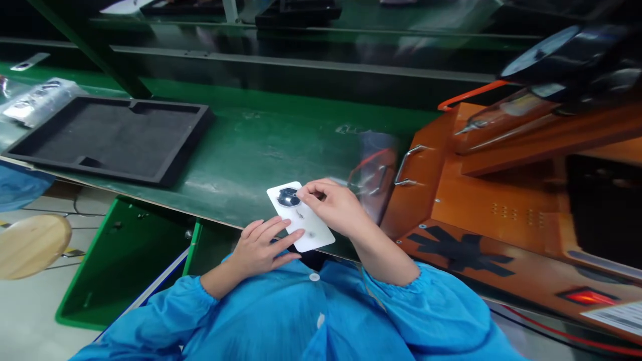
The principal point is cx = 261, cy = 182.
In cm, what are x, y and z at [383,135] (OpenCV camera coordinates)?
(29.4, -15.0, 38.9)

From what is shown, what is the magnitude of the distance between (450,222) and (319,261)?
272 mm

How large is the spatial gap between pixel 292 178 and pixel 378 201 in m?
0.196

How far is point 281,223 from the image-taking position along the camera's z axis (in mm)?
297

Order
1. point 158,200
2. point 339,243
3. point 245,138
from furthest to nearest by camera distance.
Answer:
point 245,138 → point 158,200 → point 339,243

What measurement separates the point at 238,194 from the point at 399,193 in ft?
0.985

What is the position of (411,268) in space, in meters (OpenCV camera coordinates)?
(0.180, 0.138, 0.194)

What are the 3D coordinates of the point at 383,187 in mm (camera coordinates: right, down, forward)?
(264, 14, 350)

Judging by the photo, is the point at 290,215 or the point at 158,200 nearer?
the point at 290,215

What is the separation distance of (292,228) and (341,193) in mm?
133

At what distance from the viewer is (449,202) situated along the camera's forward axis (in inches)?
8.36

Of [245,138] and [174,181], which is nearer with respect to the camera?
[174,181]

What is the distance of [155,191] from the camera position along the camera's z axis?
359 millimetres

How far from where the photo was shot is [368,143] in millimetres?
377

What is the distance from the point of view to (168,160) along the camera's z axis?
1.133 feet

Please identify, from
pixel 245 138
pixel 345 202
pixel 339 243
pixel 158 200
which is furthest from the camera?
pixel 245 138

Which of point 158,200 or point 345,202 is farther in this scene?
point 158,200

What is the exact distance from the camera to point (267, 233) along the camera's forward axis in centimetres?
28.9

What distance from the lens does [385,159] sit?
1.374 feet

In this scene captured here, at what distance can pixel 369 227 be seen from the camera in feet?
0.682

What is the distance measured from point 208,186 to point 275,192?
0.149m

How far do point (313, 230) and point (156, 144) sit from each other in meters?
0.432

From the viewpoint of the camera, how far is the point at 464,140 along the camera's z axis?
248mm
